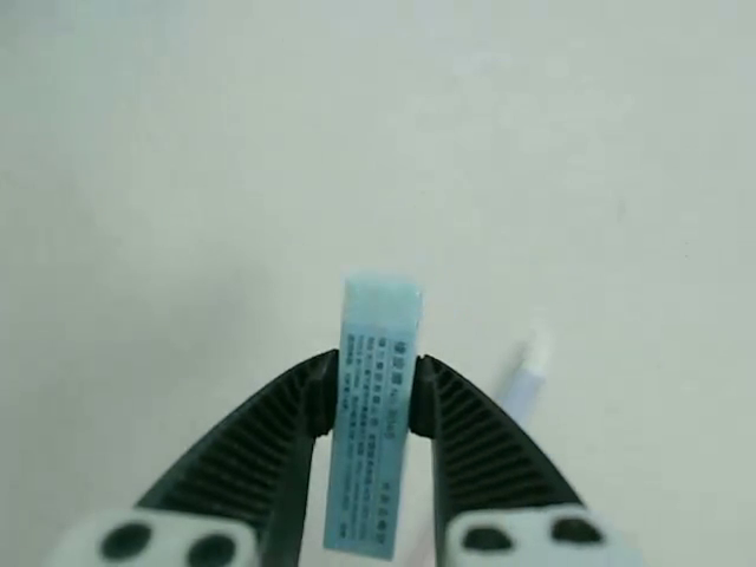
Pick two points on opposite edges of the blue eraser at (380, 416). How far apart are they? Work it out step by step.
Physical size ≈ 1.8 cm
Opposite edges: (337, 412), (408, 419)
Size in the image = √((408 - 337)² + (419 - 412)²) = 71 px
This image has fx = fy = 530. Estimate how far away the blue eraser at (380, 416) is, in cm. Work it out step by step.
Distance = focal length · physical size / size in the image = 530 · 1.8 / 71 = 13.4 cm
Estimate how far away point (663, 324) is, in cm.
25.6
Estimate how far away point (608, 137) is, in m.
0.262
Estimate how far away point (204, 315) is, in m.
0.240
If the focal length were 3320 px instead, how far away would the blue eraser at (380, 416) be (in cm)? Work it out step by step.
Distance = focal length · physical size / size in the image = 3320 · 1.8 / 71 = 84.2 cm
